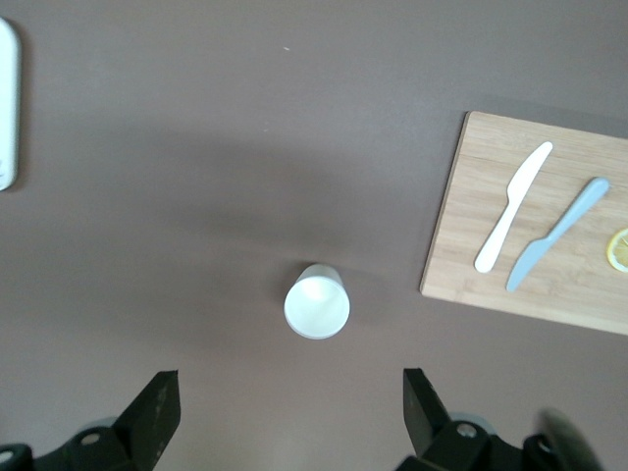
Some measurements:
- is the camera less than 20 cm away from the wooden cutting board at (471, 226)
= No
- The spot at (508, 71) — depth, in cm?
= 44.5
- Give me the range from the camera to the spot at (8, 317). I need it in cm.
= 56.1
